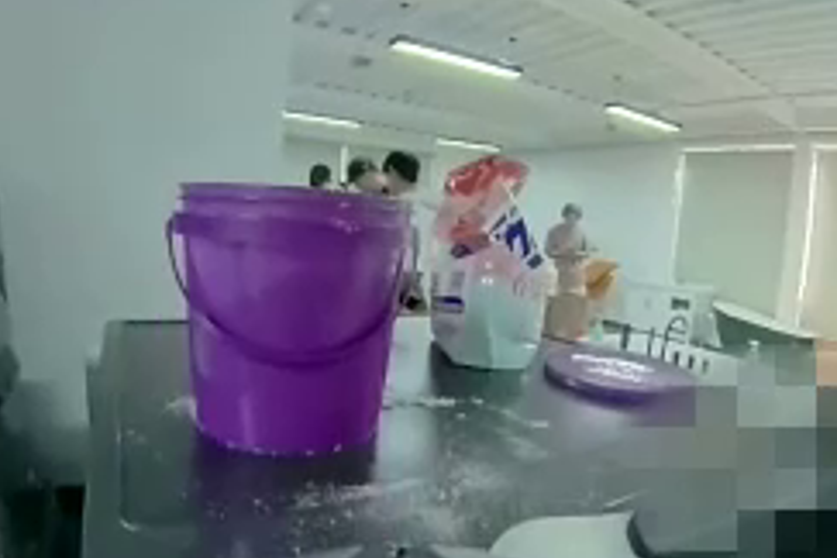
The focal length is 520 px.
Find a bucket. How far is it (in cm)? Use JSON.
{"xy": [291, 318], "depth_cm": 29.6}
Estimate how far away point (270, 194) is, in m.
0.281
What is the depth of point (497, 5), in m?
3.219
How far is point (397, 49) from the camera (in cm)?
361.1
